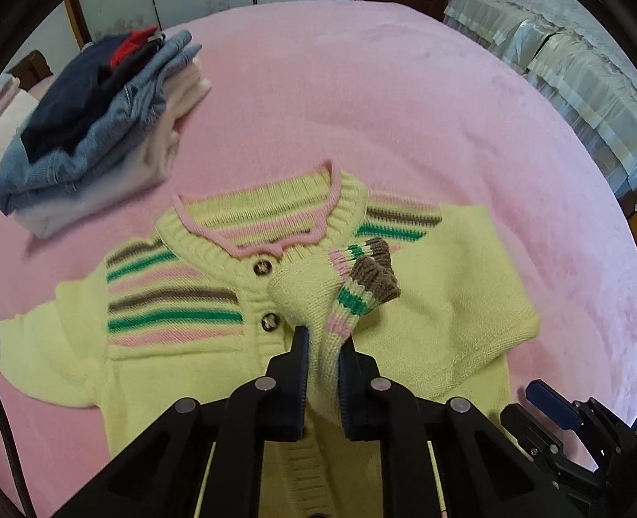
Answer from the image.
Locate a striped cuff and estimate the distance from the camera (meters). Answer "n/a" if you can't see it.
(369, 273), 0.109 m
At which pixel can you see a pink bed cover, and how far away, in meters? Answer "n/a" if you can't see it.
(402, 109), 0.282 m
